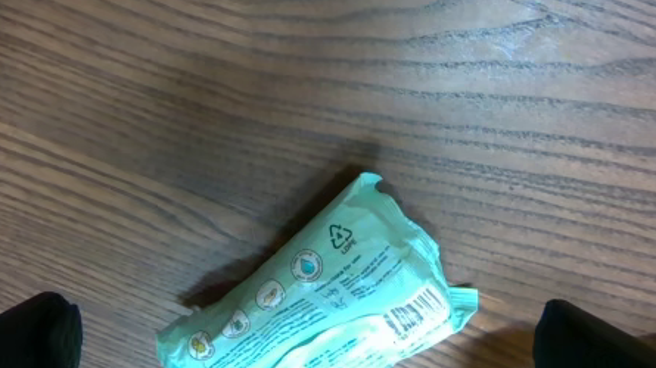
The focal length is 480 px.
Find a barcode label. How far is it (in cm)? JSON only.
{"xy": [422, 314], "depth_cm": 19.7}
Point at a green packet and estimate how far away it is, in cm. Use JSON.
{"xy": [347, 303], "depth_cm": 19.3}
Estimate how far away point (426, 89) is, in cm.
19.8
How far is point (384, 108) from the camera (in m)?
0.201
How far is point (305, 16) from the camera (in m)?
0.197
